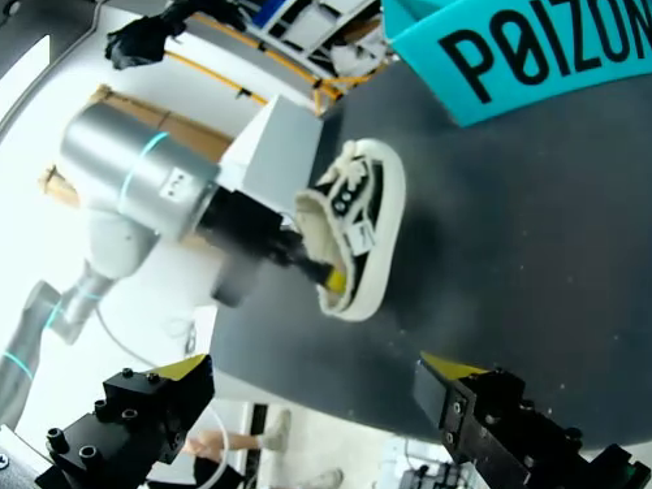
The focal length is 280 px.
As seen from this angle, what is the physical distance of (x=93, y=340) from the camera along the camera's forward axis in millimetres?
1045

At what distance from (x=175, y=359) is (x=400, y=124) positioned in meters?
1.626

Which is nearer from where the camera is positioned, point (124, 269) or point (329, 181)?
point (124, 269)

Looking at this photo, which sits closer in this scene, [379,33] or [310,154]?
[310,154]

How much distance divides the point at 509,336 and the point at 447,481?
30.80 inches

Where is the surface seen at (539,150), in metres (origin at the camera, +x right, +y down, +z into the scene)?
(0.228, -0.105, 0.217)

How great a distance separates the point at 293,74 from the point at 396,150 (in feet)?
7.242

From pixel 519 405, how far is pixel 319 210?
0.310m

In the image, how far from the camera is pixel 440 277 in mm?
273

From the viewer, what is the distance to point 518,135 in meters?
0.242

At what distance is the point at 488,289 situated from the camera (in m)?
0.225

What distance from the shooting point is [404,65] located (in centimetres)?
47.8

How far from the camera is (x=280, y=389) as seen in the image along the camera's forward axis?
15.99 inches

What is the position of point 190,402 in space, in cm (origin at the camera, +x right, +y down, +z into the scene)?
(-4.9, 5.7, 7.9)

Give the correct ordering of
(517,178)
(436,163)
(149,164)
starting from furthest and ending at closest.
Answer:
(436,163)
(517,178)
(149,164)

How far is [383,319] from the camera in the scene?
0.311m

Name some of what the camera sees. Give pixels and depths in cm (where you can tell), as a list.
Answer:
- shoe (359,215): 32.4 cm
- shoebox (549,40)

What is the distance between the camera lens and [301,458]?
1.213m
